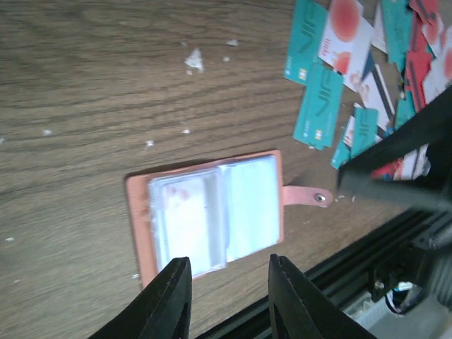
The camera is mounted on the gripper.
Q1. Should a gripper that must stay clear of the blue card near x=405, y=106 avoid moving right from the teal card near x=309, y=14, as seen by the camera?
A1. Yes.

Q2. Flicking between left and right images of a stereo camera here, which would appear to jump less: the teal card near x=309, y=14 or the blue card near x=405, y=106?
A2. The blue card.

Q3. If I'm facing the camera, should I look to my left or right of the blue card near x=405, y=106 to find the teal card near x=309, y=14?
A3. Right.

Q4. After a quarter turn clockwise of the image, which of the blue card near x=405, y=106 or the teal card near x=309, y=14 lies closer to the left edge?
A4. The blue card.

